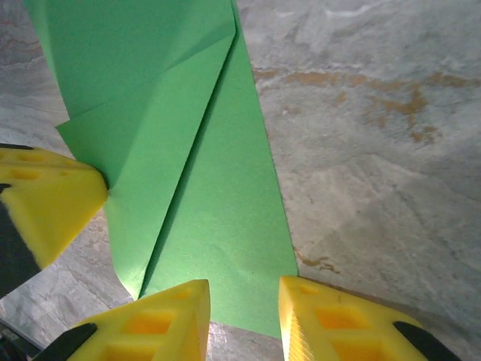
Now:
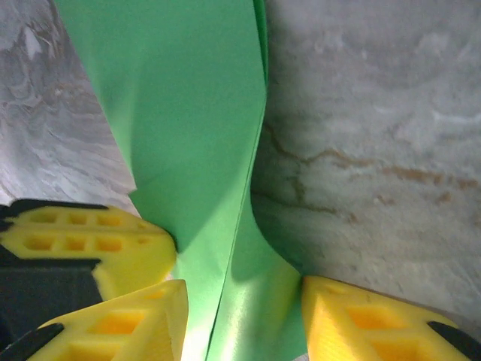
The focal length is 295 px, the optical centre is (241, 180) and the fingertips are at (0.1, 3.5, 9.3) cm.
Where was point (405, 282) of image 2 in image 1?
[314, 193]
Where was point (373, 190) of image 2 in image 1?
[281, 101]
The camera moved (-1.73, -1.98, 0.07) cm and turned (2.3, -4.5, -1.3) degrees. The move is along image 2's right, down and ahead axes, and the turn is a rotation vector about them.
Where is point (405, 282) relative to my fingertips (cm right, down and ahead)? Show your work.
Same point in image 1: (314, 193)
Lens distortion: small
Without the rotation = (314, 193) rotated by (-2.3, 4.5, 1.3) degrees = (339, 207)
Shift in y = 207 - 282 = -75 px
Pixels from centre = 207 - 180 = 27 px
Depth = (focal length · move down - pixels from centre · move ahead) / shift = (295 · (-1.98) - 27 · 0.07) / (-75) = (-584.1 - 1.89) / (-75) = -585.99 / (-75) = 7.8 cm
Right of the camera = (x - centre x) · depth / focal length = (405 - 241) · 7.8 / 295 = 4.3 cm
Down from the camera = (y - centre y) · depth / focal length = (282 - 180) · 7.8 / 295 = 2.7 cm
From the fingertips = (right, down, depth) - fingertips = (4.3, 2.7, 7.8) - (0.1, 3.5, 9.3) = (4.2, -0.8, -1.5) cm
Would closing now pinch that exact spot? maybe
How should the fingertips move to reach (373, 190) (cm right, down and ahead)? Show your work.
Same point in image 1: (281, 101)
Lens distortion: small
Without the rotation = (281, 101) rotated by (-2.3, 4.5, 1.3) degrees = (306, 114)
Shift in y = 114 - 190 = -76 px
Pixels from centre = 114 - 180 = -66 px
Depth = (focal length · move down - pixels from centre · move ahead) / shift = (295 · (-1.98) - (-66) · 0.07) / (-76) = (-584.1 - (-4.62)) / (-76) = -579.48 / (-76) = 7.6 cm
Right of the camera = (x - centre x) · depth / focal length = (373 - 241) · 7.6 / 295 = 3.4 cm
Down from the camera = (y - centre y) · depth / focal length = (190 - 180) · 7.6 / 295 = 0.3 cm
From the fingertips = (right, down, depth) - fingertips = (3.4, 0.3, 7.6) - (0.1, 3.5, 9.3) = (3.3, -3.2, -1.7) cm
Would closing now pinch that exact spot? no
